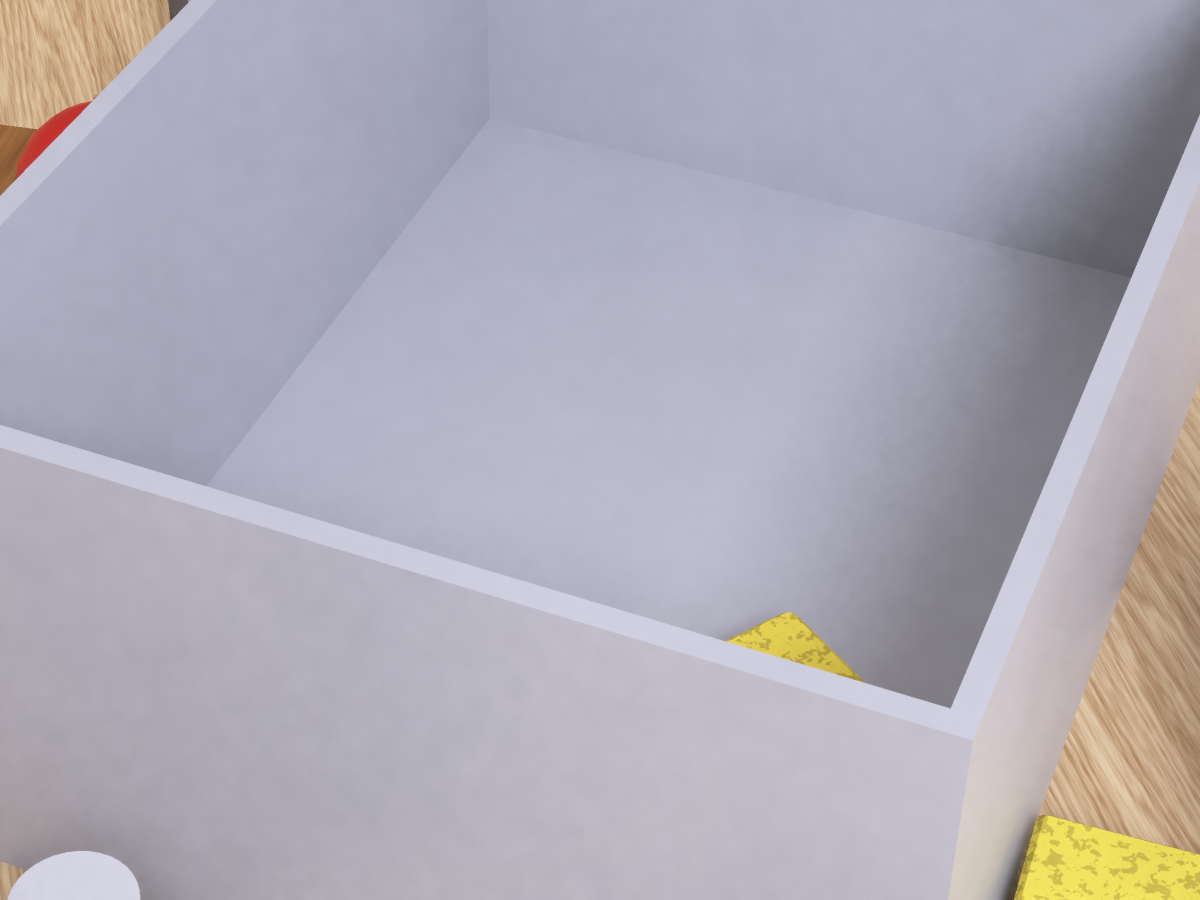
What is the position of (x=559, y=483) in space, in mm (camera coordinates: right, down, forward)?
(-14, 11, 884)

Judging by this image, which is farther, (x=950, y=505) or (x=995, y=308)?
(x=995, y=308)

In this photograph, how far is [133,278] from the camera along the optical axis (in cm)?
79.1

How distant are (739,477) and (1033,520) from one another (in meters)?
0.26

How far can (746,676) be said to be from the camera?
59.2 centimetres

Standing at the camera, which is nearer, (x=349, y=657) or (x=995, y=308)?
(x=349, y=657)

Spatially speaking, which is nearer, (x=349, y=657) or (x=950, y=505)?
(x=349, y=657)

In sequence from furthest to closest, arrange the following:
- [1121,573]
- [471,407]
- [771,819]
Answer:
1. [471,407]
2. [1121,573]
3. [771,819]

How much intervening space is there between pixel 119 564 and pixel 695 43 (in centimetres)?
40.1

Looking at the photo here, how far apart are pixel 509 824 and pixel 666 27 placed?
0.41m

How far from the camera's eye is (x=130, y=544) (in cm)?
64.9

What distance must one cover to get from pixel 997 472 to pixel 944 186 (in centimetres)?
13.6

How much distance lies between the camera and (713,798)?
2.046 ft

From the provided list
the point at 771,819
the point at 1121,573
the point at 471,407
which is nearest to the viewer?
the point at 771,819

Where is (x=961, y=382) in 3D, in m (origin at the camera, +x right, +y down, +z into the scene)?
(0.126, -0.024, 0.925)

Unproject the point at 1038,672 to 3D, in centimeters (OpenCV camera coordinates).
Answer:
(11.1, 5.6, 67.2)

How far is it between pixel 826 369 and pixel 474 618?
0.34 metres

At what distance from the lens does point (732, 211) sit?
997 mm

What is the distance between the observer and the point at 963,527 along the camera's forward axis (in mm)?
870

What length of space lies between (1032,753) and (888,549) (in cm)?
15.7

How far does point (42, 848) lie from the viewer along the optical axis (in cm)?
75.2

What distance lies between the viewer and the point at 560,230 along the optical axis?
3.239 feet

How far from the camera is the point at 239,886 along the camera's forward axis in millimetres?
725
